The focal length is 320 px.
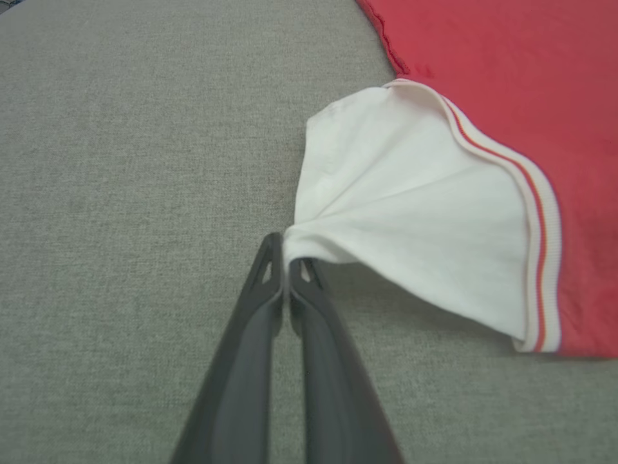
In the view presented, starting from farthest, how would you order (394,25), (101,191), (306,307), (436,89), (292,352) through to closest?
(394,25) > (436,89) > (101,191) > (292,352) > (306,307)

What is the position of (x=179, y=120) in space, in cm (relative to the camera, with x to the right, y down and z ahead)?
(-7.7, -6.7, 17.8)

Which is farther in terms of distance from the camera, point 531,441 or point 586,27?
point 586,27

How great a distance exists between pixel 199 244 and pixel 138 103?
0.364ft

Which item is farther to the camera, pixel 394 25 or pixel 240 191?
pixel 394 25

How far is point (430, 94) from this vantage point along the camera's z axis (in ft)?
0.57

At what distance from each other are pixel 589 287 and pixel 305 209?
12.1 cm

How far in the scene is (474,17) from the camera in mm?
253

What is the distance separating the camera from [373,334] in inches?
5.31

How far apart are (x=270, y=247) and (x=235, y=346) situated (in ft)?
0.12

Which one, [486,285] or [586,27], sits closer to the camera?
[486,285]

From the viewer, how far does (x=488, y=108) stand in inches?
7.73

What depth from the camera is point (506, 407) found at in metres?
0.13

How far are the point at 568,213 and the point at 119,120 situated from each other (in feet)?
0.78

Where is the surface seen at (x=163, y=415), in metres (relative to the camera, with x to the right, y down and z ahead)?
(-0.055, 0.069, 0.114)

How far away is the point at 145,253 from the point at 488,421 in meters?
0.16

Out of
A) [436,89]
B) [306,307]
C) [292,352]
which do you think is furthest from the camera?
[436,89]

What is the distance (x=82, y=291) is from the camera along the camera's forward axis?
12.8 cm

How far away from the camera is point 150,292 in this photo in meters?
0.13

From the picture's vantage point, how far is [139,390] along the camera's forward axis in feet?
0.38

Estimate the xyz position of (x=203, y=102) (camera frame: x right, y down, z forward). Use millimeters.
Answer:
(-65, -80, 186)

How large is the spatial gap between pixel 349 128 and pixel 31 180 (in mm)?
173

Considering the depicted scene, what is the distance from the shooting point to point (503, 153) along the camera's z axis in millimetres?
158
